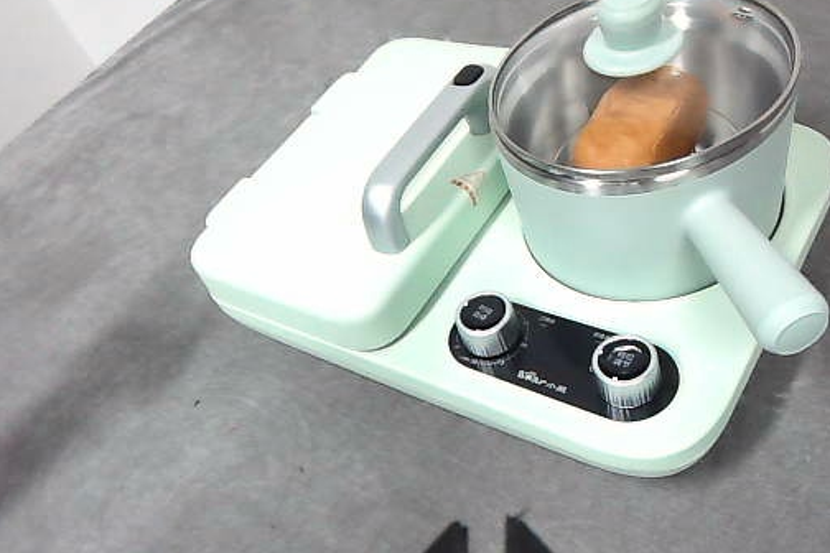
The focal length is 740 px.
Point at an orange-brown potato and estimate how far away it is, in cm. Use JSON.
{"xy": [651, 119], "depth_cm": 37.5}
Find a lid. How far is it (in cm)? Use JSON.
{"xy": [735, 41], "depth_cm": 39.6}
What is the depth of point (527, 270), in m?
0.446
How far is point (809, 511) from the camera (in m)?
0.379
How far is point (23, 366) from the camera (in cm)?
59.0
